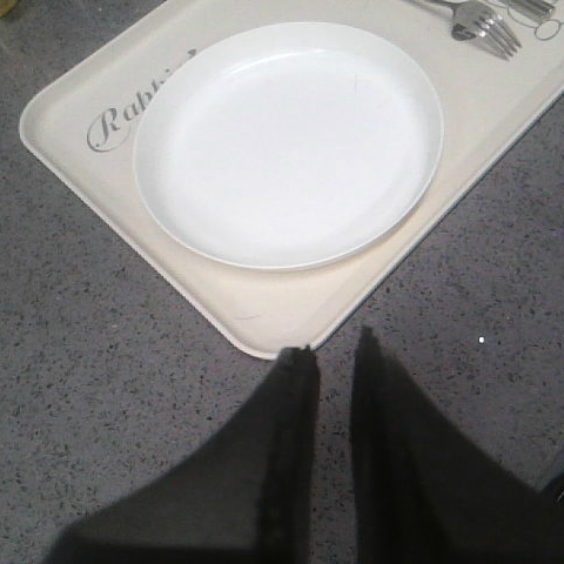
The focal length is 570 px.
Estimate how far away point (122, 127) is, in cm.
38.2
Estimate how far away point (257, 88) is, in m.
0.385
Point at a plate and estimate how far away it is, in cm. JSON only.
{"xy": [287, 147], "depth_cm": 35.8}
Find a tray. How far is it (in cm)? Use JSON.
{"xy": [79, 123], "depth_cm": 38.7}
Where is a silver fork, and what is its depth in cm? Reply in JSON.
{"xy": [475, 20], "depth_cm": 39.7}
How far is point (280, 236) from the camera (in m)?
0.327
